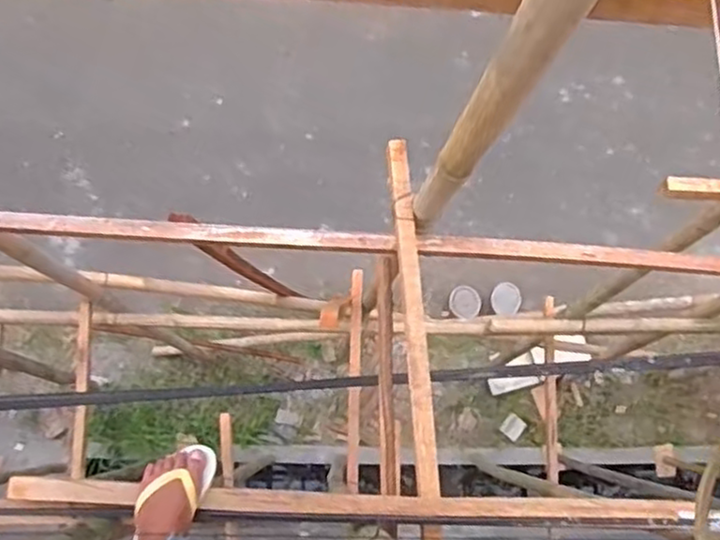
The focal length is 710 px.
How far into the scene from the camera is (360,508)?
4.468ft

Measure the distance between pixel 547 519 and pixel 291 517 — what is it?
0.49m

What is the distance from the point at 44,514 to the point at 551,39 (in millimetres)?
1272

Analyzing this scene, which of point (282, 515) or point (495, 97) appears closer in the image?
point (495, 97)

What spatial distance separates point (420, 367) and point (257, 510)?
1.543 ft

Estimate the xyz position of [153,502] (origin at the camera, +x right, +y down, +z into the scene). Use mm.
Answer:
(-390, 440, 1330)

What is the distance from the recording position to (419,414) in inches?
60.93

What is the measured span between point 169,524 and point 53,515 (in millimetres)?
261

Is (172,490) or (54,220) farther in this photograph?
(54,220)

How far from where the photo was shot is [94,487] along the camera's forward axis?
1.42 metres

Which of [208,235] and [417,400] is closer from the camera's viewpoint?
[417,400]

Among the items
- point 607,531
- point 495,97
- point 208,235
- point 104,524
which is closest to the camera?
point 495,97

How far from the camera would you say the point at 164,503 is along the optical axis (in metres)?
1.33

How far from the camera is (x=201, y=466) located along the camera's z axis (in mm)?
1375

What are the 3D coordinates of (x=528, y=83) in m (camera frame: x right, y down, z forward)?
(0.199, -0.220, 0.844)

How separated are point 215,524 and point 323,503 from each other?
8.31 inches

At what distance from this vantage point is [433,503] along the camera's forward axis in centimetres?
136.6

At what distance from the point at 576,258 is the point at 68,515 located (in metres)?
1.33

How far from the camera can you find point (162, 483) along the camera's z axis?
133.8 cm

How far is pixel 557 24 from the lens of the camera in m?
0.72

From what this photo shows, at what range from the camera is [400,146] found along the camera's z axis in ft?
5.56

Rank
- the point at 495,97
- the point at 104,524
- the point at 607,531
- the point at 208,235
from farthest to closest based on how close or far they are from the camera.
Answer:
the point at 208,235
the point at 104,524
the point at 607,531
the point at 495,97

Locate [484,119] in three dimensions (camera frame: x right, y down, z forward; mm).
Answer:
(176, -213, 1010)
